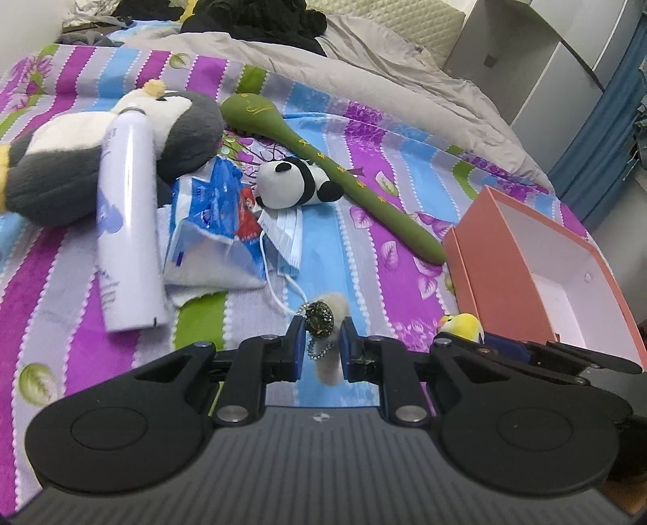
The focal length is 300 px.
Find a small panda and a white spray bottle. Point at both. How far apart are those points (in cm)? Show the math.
Small panda: at (286, 183), depth ≈ 34.0 cm
White spray bottle: at (131, 281), depth ≈ 19.8 cm
Difference across the image ≈ 14.7 cm
Depth difference = 34.0 - 19.8 = 14.2 cm
Straight-line distance = √(difference across the image² + depth difference²) = √(14.7² + 14.2²) = 20.4 cm
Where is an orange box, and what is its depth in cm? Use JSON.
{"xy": [533, 281], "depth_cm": 24.4}
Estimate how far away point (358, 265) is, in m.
0.349
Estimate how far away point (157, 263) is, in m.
0.224
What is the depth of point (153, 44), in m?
0.450
